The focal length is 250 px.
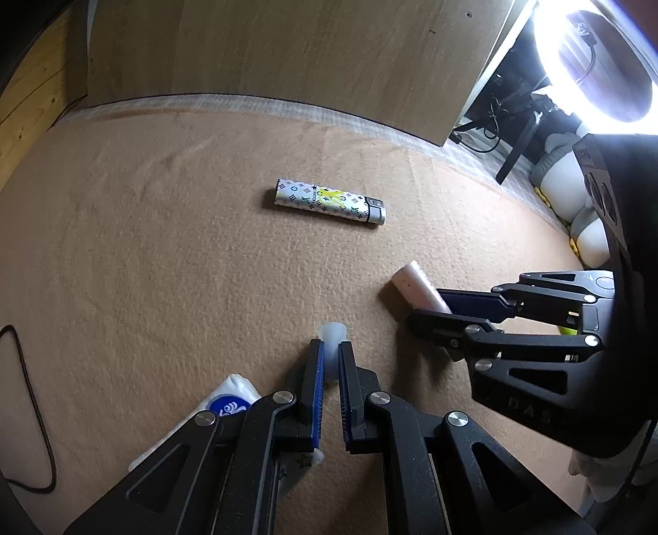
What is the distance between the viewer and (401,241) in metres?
0.187

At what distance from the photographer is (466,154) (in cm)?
32.4

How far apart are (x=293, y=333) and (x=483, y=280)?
172mm

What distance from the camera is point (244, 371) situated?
0.388ft

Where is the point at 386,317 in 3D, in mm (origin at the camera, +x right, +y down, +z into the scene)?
(35, 23, 154)

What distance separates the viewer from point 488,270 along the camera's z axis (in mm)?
206

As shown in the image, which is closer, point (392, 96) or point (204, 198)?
point (204, 198)

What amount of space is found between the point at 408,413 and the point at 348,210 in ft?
0.455

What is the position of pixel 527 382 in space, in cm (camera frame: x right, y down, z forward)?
(8.1, 4.2, 7.4)

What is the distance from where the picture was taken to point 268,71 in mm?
216

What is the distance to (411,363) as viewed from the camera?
0.476 ft

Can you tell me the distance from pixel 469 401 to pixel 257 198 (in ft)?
0.682

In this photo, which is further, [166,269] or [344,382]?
[166,269]

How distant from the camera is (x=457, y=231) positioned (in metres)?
0.215

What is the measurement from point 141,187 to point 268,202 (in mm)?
106

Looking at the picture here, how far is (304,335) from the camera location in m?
0.136

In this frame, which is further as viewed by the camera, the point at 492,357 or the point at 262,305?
the point at 262,305
